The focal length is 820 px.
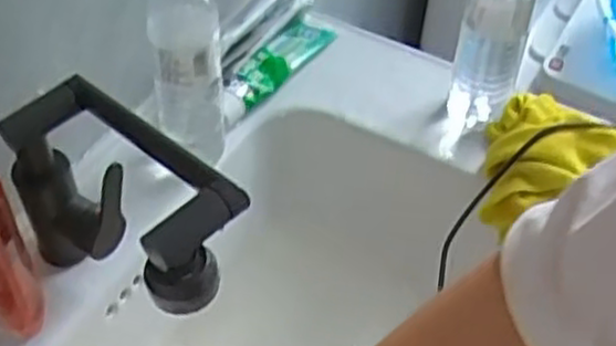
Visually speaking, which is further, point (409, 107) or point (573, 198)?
point (409, 107)

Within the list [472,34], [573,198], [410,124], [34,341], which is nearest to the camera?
[573,198]

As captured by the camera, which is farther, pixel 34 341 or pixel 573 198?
pixel 34 341

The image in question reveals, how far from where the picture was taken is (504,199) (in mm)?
756

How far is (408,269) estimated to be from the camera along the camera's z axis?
0.80m

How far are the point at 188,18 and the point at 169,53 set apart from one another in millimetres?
34

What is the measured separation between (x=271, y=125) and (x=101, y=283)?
231 mm

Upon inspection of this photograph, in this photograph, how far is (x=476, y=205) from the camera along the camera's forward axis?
76.2cm

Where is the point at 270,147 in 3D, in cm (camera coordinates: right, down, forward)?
(-3.7, -2.5, 81.4)

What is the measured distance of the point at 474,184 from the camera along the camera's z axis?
0.79 metres

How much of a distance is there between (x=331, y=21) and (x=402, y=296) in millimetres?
309

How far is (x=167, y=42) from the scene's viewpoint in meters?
0.67

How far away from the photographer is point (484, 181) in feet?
2.56

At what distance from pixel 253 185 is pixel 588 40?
827 millimetres

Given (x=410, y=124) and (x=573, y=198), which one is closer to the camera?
(x=573, y=198)

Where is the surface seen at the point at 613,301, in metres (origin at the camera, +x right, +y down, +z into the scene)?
(0.122, 0.051, 0.332)

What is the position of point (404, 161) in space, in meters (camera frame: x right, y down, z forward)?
(0.094, -0.011, 0.808)

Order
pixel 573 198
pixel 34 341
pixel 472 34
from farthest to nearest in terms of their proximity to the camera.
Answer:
pixel 472 34 > pixel 34 341 > pixel 573 198

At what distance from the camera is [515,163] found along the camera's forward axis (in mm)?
756

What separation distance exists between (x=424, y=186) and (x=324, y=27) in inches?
8.65

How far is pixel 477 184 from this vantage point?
790 mm

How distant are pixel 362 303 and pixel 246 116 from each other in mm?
217

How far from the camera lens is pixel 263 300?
79.5cm
